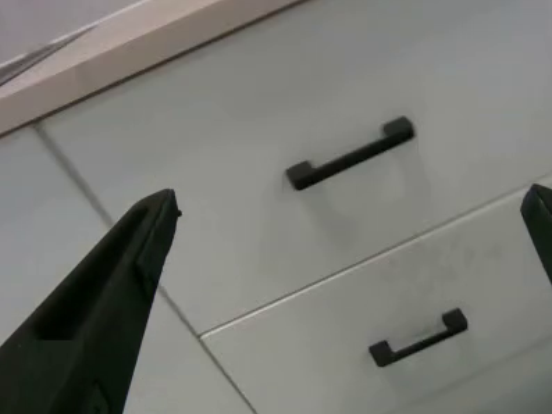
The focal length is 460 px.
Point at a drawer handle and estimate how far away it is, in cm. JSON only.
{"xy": [352, 157], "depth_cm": 31.8}
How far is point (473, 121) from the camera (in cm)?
33.7
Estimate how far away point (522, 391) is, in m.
0.53
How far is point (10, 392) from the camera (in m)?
0.07
